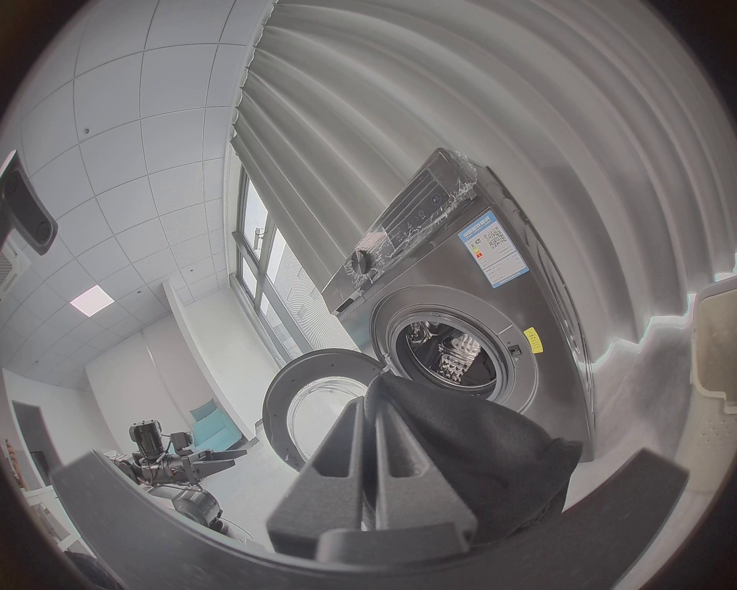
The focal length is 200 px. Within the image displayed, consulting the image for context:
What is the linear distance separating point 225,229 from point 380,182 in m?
2.865

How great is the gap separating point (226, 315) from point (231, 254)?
49.73 inches

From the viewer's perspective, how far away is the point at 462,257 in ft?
1.039

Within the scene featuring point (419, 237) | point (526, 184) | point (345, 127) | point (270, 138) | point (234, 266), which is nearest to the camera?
point (419, 237)

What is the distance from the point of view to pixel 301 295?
2368 millimetres

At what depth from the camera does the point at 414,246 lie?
363 mm

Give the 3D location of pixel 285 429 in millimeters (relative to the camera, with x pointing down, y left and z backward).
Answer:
(411, 254, -509)

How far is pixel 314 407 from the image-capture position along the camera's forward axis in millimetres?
536

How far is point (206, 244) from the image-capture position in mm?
2520

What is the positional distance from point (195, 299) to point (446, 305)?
468.3 cm

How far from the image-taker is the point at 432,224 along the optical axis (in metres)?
0.316

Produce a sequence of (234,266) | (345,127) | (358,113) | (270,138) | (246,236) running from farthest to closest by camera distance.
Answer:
(234,266) > (246,236) > (270,138) > (345,127) > (358,113)

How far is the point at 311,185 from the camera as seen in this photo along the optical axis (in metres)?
1.059

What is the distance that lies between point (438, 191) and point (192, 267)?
3.861 meters

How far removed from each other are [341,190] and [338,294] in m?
0.645

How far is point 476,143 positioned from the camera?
1.632 ft

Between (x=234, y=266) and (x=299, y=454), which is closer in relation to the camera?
(x=299, y=454)

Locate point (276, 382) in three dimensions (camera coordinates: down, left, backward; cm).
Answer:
(26.5, 27.7, -53.5)

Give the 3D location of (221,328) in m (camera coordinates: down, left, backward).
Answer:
(0.671, 2.887, -3.333)

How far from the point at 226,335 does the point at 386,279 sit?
4106 millimetres

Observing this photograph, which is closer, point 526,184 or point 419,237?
point 419,237

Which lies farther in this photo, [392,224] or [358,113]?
[358,113]

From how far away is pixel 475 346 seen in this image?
0.694 meters
